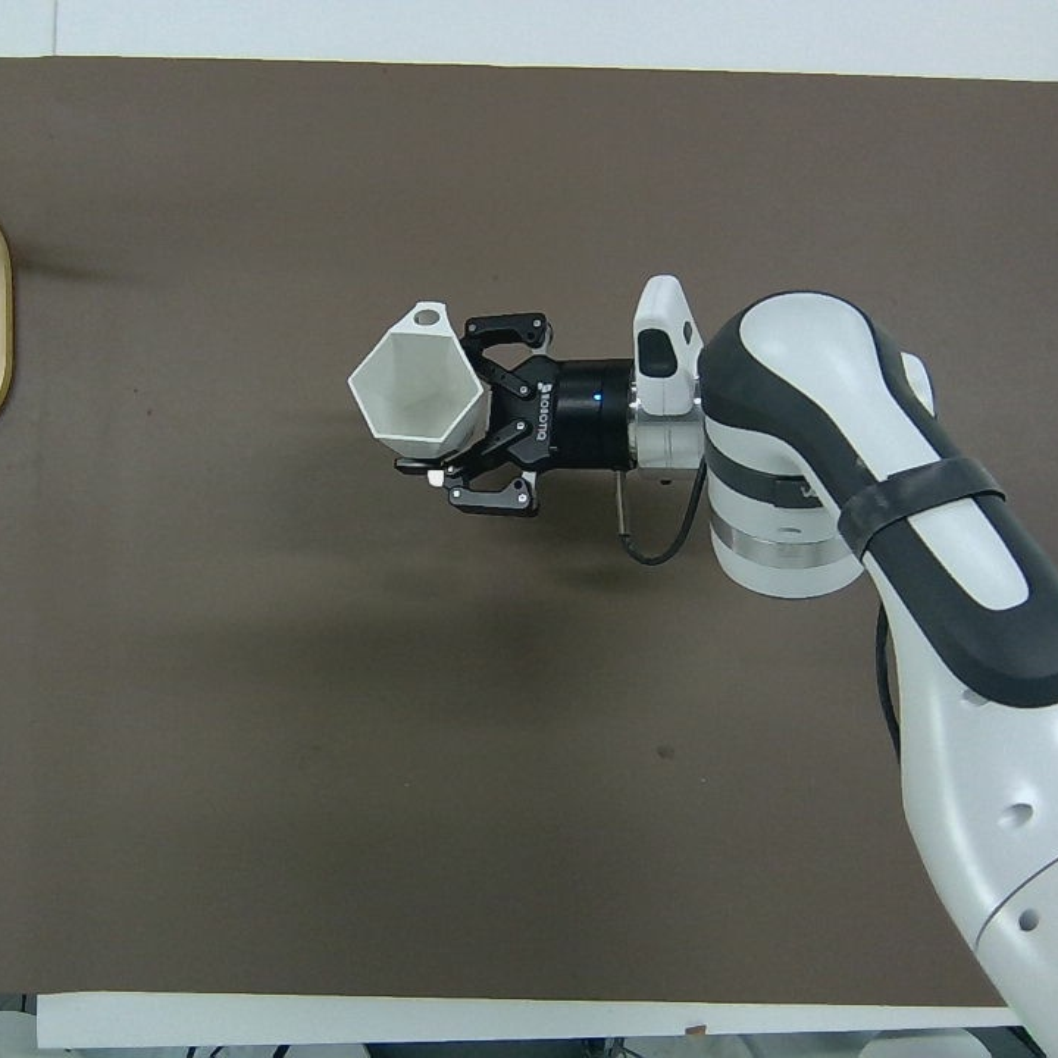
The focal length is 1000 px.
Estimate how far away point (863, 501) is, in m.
0.440
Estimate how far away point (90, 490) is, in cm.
84.9
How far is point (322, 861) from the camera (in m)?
0.830
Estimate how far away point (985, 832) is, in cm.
39.1
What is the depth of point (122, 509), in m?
0.852
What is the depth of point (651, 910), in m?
0.825
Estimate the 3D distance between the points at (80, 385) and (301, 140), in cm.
28.9
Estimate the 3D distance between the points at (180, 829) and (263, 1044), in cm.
18.6
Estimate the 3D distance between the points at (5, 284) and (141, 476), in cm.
20.3
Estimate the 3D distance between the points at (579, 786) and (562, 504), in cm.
23.8
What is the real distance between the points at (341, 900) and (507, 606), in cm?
27.7
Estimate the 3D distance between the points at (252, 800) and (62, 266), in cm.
48.8
